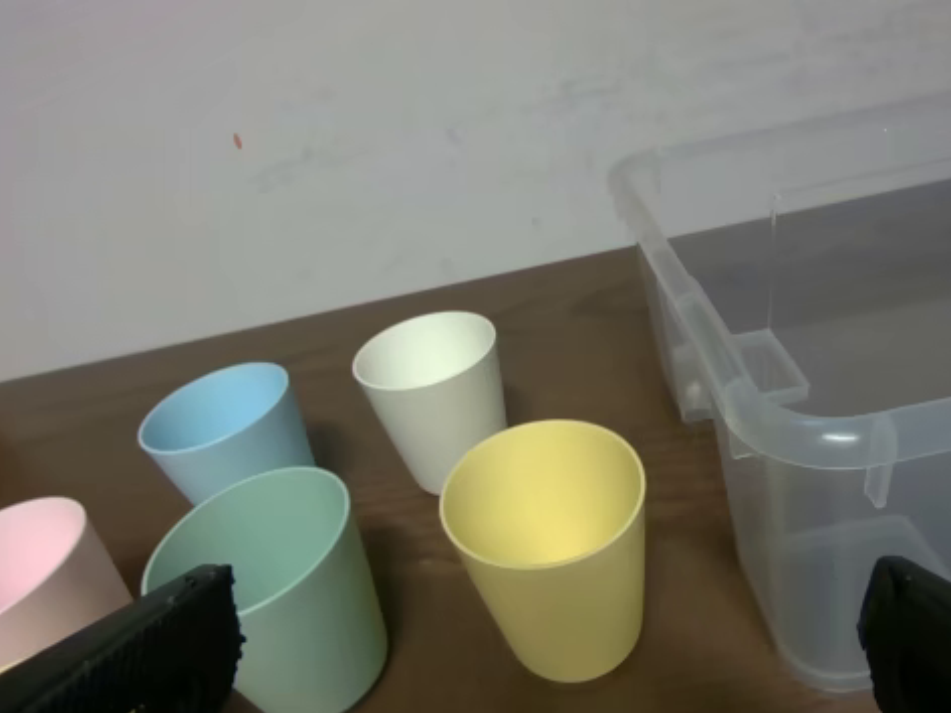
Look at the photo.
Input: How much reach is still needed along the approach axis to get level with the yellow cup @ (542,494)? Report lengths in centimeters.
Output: 15.8 cm.
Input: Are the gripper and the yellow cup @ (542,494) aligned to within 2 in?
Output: No.
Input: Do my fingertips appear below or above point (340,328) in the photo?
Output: Below.
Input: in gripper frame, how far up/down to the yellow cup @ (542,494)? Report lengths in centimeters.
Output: 10.2 cm down.
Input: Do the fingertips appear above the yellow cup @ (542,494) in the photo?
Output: No.
